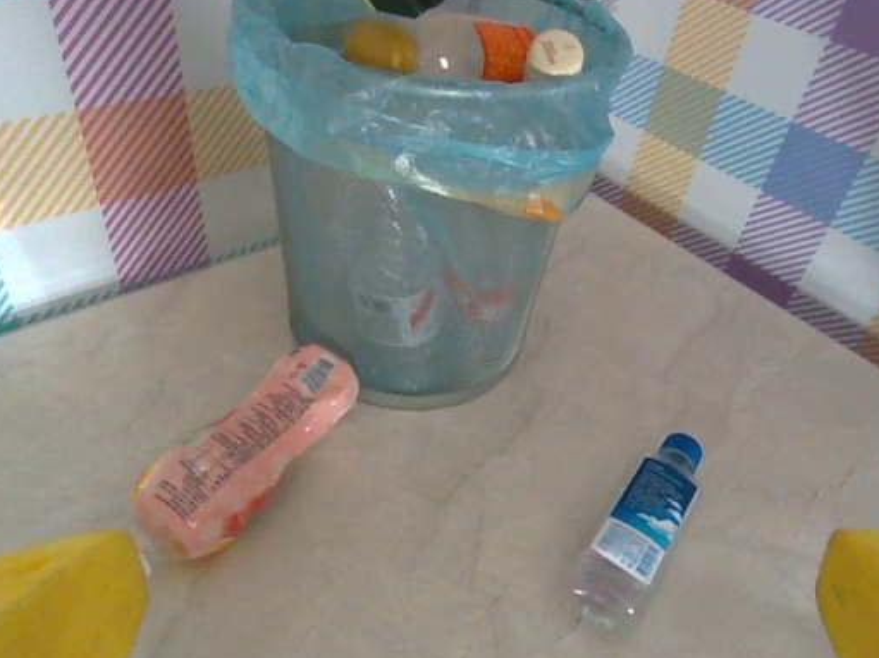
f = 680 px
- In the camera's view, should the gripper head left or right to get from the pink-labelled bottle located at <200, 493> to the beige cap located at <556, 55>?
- right
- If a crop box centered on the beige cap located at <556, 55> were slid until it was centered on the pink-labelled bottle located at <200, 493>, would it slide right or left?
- left
